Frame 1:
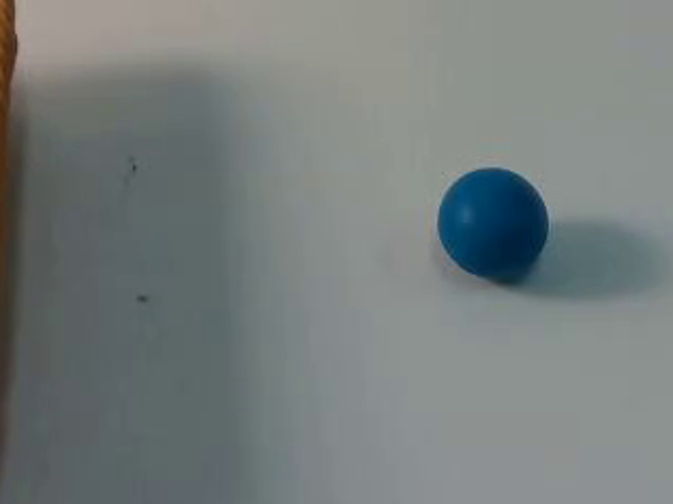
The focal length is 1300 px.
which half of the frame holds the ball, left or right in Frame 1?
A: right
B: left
A
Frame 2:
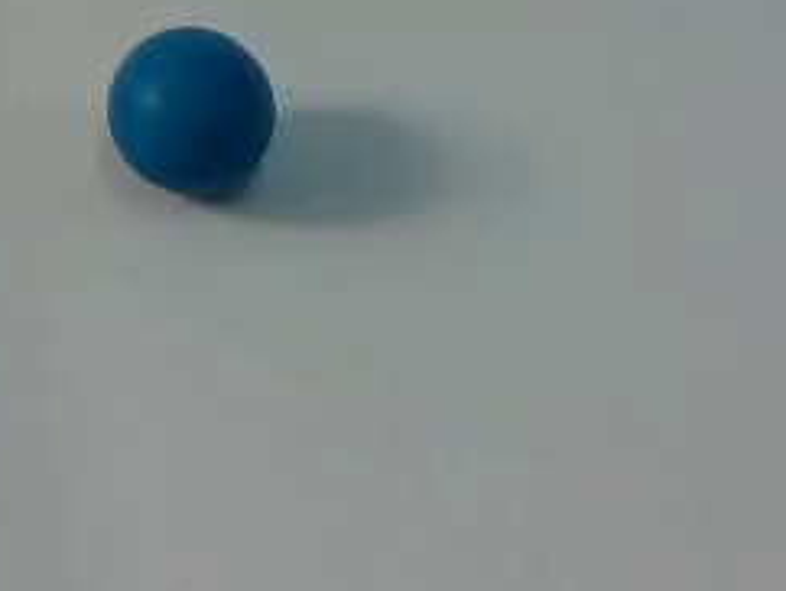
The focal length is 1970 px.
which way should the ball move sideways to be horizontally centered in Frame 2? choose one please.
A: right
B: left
A
